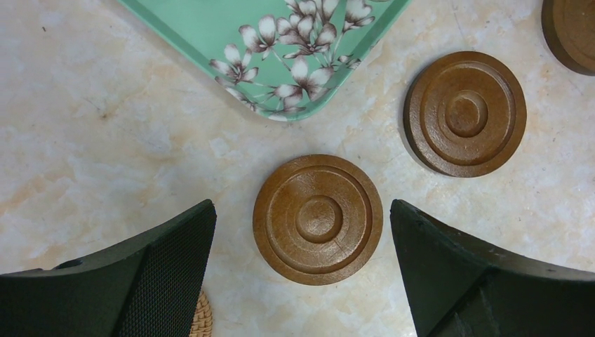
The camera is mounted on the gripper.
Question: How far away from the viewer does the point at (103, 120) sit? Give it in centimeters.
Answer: 24.2 cm

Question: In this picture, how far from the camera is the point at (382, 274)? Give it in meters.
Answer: 0.270 m

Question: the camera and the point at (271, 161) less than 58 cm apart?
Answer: yes

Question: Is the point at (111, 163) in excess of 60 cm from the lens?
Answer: no

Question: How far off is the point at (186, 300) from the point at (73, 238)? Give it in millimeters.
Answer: 194 mm

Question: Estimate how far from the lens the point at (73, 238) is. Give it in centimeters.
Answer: 24.3 cm

